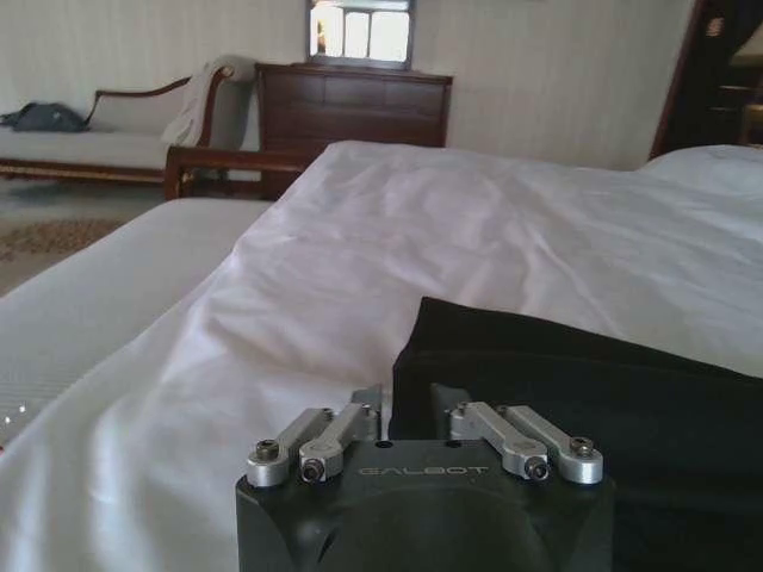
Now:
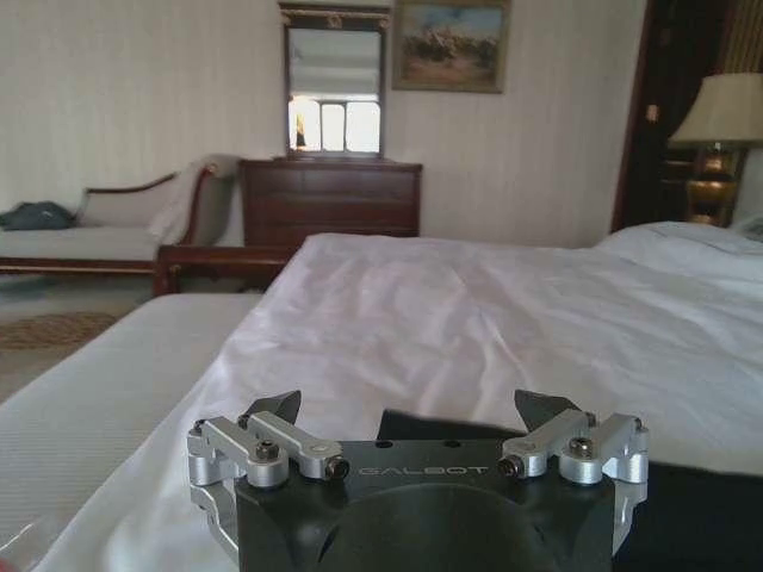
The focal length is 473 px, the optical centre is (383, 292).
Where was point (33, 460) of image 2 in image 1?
[38, 349]
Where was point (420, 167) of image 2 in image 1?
[449, 79]
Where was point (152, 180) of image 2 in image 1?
[165, 84]
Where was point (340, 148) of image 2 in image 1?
[363, 56]
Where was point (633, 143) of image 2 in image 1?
[687, 62]
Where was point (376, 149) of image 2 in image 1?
[402, 59]
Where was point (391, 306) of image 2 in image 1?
[420, 209]
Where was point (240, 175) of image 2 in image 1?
[257, 81]
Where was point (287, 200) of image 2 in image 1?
[307, 111]
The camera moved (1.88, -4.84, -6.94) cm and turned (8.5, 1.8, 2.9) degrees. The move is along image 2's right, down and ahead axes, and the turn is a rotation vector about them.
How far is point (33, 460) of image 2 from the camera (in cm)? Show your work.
Same point in image 1: (38, 349)
Lens distortion: small
With the camera's turn undone = (38, 349) rotated by (-8.5, -1.8, -2.9) degrees = (8, 443)
Parallax in x = 8 − 33 = -25 px
Pixels from centre = 8 − 383 = -375 px
Depth = (focal length × move right − pixels from centre × move ahead) / parallax = (473 × 1.88 − (-375) × (-6.94)) / (-25) = (889.24 − 2602.5) / (-25) = -1713.26 / (-25) = 68.5 cm
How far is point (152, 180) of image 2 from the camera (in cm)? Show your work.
Same point in image 1: (165, 84)
Lens distortion: small
With the camera's turn undone = (165, 84) rotated by (-8.5, -1.8, -2.9) degrees = (150, 172)
Parallax in y = 172 − 180 = -8 px, too small to triangulate
Estimated depth ≈ 336.0 cm
